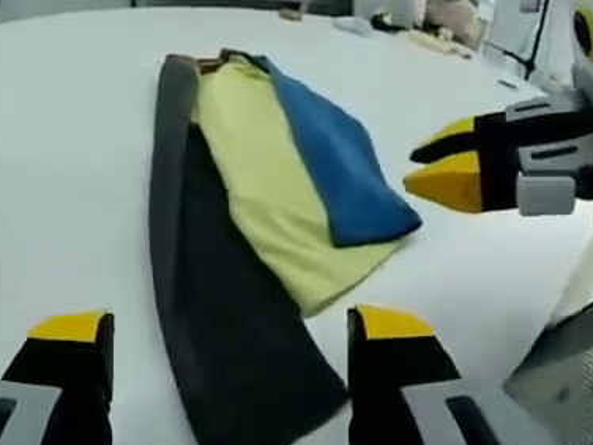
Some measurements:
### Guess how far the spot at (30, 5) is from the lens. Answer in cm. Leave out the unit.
143.9

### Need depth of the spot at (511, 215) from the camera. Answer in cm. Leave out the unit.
36.0

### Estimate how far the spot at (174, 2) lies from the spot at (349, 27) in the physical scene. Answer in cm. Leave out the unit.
171.2

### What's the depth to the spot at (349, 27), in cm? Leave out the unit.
99.7

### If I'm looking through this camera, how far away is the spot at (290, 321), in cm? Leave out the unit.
20.8

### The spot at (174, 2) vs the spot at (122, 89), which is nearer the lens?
spot at (122, 89)

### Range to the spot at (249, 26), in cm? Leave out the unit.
77.6

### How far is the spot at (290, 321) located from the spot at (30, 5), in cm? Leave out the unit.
272.8

